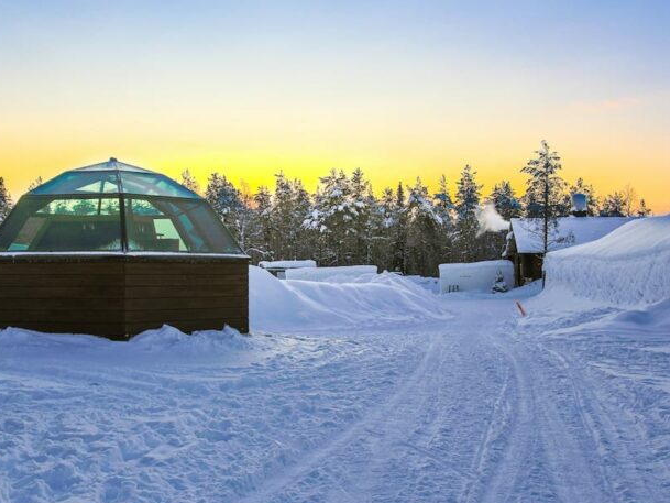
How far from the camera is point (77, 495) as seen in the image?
13.7 ft

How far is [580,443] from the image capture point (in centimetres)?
535

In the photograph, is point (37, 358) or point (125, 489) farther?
point (37, 358)

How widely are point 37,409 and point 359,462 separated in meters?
3.63

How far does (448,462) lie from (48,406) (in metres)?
4.34

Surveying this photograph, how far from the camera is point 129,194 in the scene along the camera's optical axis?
465 inches

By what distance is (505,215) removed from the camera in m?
67.4

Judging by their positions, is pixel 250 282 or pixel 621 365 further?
pixel 250 282

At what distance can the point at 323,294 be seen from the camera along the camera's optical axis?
1900 cm

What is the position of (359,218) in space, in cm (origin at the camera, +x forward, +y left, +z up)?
(5301, -212, 289)

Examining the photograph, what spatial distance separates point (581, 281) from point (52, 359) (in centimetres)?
1758

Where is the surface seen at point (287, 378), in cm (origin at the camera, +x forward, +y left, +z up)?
(863, 67, -179)

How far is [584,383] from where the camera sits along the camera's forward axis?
26.6ft

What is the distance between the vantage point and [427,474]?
180 inches

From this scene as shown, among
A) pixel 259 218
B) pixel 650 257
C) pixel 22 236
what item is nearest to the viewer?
pixel 22 236

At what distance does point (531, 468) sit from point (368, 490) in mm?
1346

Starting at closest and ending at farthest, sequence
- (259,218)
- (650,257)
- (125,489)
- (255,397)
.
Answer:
(125,489), (255,397), (650,257), (259,218)

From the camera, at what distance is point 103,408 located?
656 cm

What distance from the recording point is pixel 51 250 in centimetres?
1090

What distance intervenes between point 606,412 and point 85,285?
27.5 feet

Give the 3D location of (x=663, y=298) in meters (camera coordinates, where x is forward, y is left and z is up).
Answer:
(14.92, -8.12, -1.17)

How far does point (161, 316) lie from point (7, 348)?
2468 mm

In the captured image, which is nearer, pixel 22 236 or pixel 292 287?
pixel 22 236
